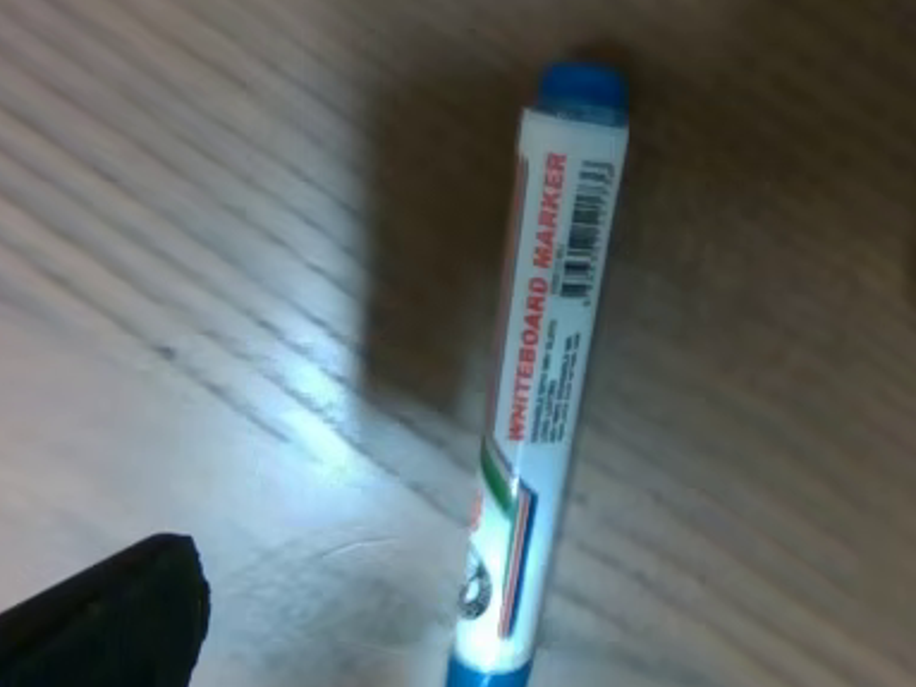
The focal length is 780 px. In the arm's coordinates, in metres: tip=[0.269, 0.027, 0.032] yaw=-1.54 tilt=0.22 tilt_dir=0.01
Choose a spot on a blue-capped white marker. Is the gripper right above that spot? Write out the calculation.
Blue-capped white marker: at (570, 161)
Where the gripper would land: (550, 477)
Offset right in the image ≈ 0.003 m
Offset up in the image ≈ 0.050 m
Image right, in the arm's axes = (cos(yaw), sin(yaw)) = (cos(-1.54), sin(-1.54)) = (0.031, -1.000)
Image up, in the arm's axes = (-sin(yaw), cos(yaw)) = (1.000, 0.031)
Move = offset right × image right + offset up × image up = 0.003 × (0.031, -1.000) + 0.050 × (1.000, 0.031) = (0.050, -0.001) m
Goal = tip + move = (0.269, 0.027) + (0.050, -0.001) = (0.319, 0.026) m
Distance to move = √(0.050² + (-0.001)²) = 0.050 m
Lined up (within 0.02 m)? 0.050 ≥ 0.02, so no
